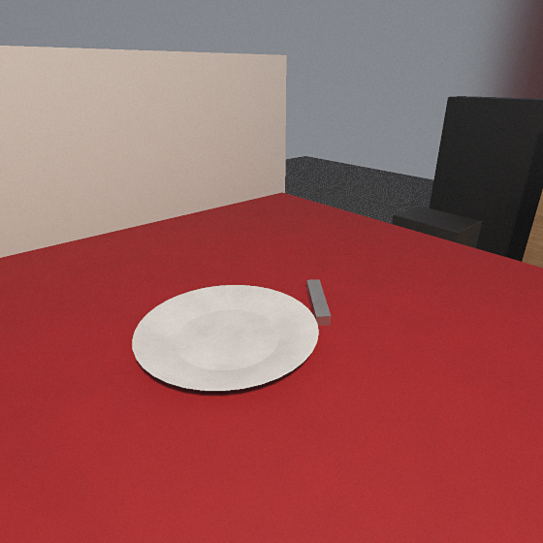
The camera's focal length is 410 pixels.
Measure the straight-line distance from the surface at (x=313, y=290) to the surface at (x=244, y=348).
16.6 centimetres.
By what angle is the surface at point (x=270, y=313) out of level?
18°.
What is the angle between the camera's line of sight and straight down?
64°.
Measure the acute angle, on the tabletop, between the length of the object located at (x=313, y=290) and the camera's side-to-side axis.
88°.
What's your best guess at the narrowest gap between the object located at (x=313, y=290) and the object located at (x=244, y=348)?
0.7 centimetres.
